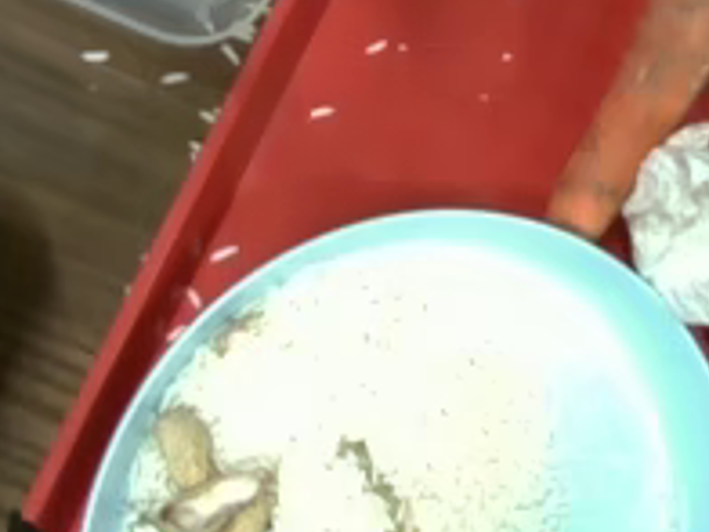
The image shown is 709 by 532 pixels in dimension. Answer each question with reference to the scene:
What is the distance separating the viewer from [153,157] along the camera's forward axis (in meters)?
0.326

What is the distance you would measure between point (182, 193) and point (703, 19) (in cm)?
14.7

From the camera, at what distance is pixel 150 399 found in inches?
12.35

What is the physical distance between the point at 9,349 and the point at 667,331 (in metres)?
0.173

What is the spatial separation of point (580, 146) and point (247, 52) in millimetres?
95

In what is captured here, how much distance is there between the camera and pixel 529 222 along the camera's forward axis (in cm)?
32.6

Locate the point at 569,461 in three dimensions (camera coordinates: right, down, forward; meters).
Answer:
(0.064, 0.058, 0.347)

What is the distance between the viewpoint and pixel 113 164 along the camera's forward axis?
32.4 centimetres

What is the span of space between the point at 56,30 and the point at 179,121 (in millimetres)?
36

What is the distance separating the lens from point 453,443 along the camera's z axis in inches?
13.31

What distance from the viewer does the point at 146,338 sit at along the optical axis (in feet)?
1.040

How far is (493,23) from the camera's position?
0.344 metres

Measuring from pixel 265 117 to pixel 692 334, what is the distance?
5.74 inches

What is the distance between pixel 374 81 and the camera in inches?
13.23

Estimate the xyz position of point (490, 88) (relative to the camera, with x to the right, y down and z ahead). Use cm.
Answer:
(4.0, -5.2, 34.4)

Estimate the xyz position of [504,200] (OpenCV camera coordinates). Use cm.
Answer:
(4.4, -1.9, 34.5)

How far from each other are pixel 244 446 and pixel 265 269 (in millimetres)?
47

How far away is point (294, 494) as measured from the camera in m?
0.328
